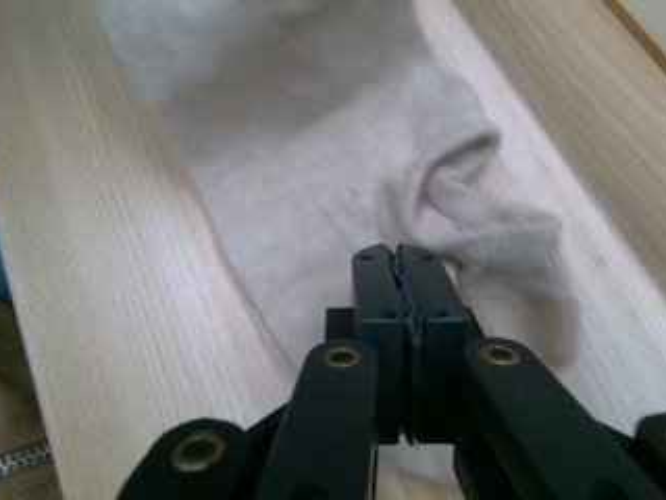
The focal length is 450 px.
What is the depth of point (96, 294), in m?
0.135
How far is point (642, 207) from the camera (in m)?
0.132
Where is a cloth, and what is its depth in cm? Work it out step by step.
Location: (334, 136)
Edges: (221, 239), (478, 100)
Size in pixels = sqrt((478 - 221)^2 + (239 - 100)^2) = 292 px
Real size ≈ 9.0 cm
Depth = focal length * real size / size in pixels = 450 * 9.0 / 292 = 13.9 cm
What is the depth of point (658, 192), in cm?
13.3
